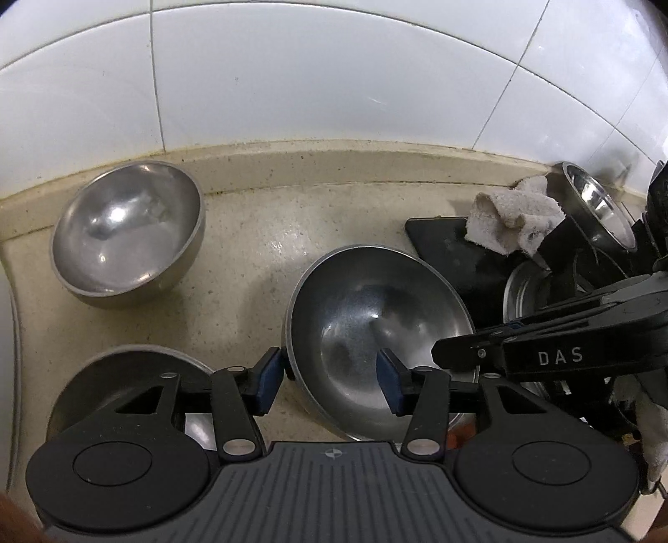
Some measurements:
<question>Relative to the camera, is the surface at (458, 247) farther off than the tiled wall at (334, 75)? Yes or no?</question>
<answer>yes</answer>
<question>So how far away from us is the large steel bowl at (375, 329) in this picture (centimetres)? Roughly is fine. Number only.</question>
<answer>18</answer>
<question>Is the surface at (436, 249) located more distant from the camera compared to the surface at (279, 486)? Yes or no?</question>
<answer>yes</answer>
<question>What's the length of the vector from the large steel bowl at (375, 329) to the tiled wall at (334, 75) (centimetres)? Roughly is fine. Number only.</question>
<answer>20</answer>
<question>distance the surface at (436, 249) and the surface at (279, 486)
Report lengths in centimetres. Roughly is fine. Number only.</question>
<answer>25</answer>
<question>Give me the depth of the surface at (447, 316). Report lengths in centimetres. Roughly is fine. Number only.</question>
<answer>18</answer>
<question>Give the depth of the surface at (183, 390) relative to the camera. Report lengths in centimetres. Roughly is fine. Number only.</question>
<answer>9</answer>
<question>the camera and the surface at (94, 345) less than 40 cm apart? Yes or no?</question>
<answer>yes</answer>
